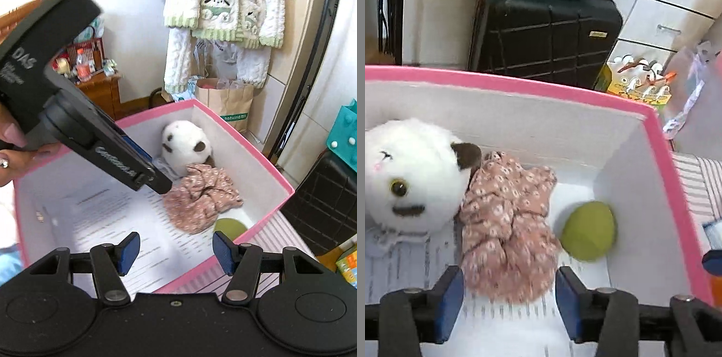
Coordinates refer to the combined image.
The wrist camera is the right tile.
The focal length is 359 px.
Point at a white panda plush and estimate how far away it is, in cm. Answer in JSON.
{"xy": [408, 178], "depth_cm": 19.3}
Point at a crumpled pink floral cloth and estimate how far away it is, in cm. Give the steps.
Pixel: (509, 241)
Edge pixels: (506, 153), (513, 303)
Apparent size = √((513 - 506)² + (303 - 153)²) = 150 px
True size ≈ 10.7 cm
Distance from the camera = focal length · true size / apparent size = 359 · 10.7 / 150 = 25.6 cm
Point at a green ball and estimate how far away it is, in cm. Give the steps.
Pixel: (587, 233)
Edge pixels: (573, 257), (607, 204)
Apparent size = √((607 - 573)² + (257 - 204)²) = 63 px
True size ≈ 5.0 cm
Distance from the camera = focal length · true size / apparent size = 359 · 5.0 / 63 = 28.5 cm
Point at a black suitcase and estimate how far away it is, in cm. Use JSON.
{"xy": [542, 34], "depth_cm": 78.5}
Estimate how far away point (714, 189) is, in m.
0.366
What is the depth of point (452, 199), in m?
0.212
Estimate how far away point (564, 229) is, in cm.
27.1
